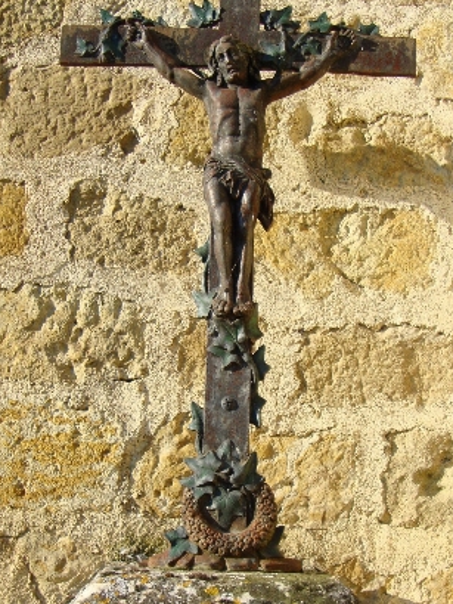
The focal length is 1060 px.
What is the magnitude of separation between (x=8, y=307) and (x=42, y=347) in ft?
0.34

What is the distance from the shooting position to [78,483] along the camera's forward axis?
1.93m

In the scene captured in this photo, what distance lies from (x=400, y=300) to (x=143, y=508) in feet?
2.06

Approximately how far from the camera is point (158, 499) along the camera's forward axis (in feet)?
6.32

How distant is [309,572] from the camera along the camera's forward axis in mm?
1625

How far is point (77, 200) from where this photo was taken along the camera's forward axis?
6.83 feet

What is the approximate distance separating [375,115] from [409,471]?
71cm

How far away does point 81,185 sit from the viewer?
2084 mm

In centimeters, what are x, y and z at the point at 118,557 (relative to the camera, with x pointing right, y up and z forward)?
(-19, -46, 187)

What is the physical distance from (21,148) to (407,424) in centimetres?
93

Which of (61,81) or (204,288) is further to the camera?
(61,81)

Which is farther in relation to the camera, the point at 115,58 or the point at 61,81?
the point at 61,81

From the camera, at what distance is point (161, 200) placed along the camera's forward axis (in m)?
2.08

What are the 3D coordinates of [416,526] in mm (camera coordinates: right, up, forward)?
(352, -415, 1930)

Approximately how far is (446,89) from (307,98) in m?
0.28

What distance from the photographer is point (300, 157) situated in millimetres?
2102

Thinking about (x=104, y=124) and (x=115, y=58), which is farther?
(x=104, y=124)

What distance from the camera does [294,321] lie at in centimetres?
202

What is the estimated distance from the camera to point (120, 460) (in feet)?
6.37

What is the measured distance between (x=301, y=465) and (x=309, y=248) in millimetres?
423

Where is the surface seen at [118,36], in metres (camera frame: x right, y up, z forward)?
(-0.18, 0.44, 1.80)
